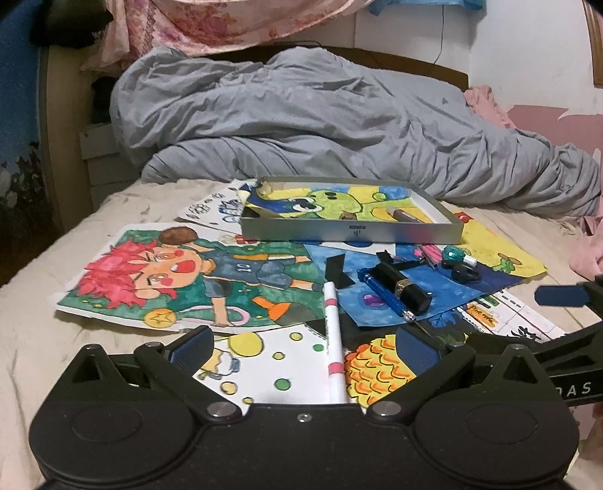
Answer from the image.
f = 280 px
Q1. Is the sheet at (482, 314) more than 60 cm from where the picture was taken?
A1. No.

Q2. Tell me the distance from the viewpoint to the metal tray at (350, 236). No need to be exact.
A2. 40 cm.

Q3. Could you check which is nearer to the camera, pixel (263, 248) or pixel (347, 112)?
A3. Pixel (263, 248).

